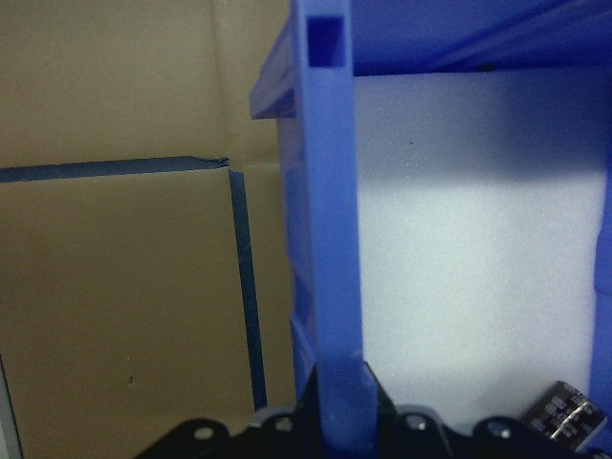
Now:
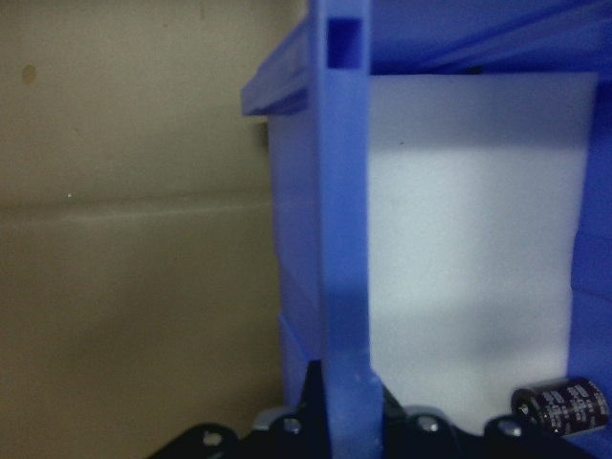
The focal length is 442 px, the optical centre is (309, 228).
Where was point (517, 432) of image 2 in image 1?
on the gripper
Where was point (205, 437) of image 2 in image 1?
on the gripper
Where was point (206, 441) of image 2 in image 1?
on the gripper
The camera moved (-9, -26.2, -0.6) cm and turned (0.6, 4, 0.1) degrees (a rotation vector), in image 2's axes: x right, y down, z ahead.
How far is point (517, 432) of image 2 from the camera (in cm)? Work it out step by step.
Same point in image 1: it moves with the camera, so can't triangulate
Depth ≈ 11.6 cm
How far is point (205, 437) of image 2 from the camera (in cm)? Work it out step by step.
Same point in image 1: it moves with the camera, so can't triangulate
Depth ≈ 11.5 cm
